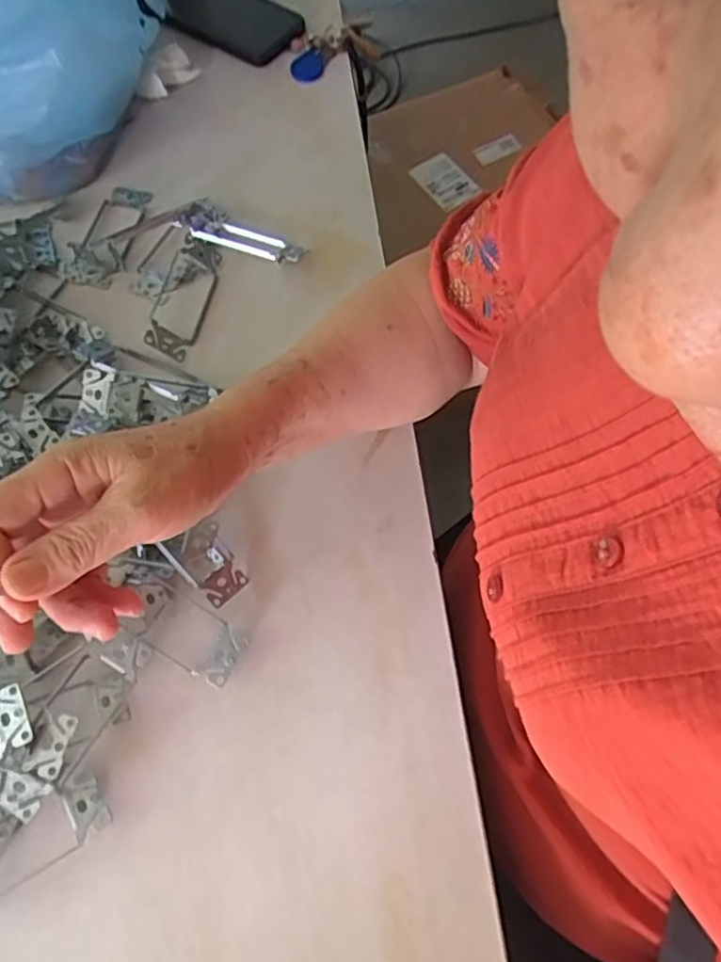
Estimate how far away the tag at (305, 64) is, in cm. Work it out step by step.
Endpoints: (292, 77), (323, 56)
Actual size ≈ 3.6 cm
Size in the image = √((323 - 292)² + (77 - 56)²) = 37 px
Focal length ≈ 670 px
Distance = focal length · actual size / size in the image = 670 · 3.6 / 37 = 65.2 cm
